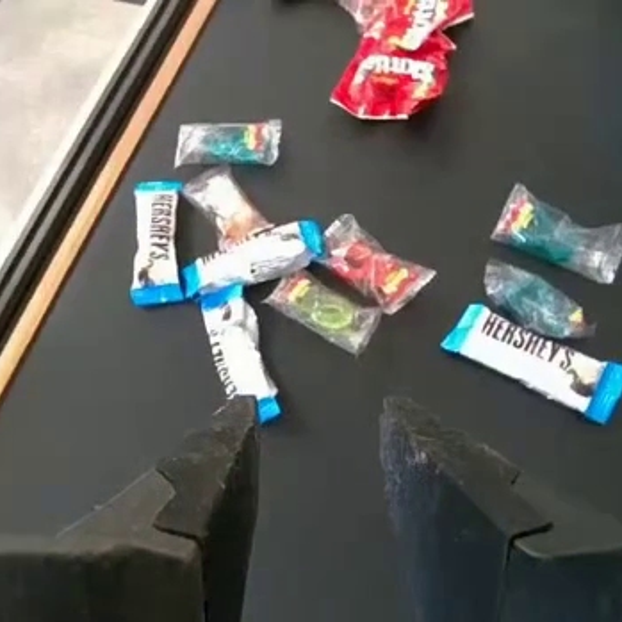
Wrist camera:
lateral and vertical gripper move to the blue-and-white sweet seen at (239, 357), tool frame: Left: 3 centimetres, then down: 8 centimetres
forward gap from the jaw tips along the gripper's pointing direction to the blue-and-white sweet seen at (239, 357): 22 centimetres
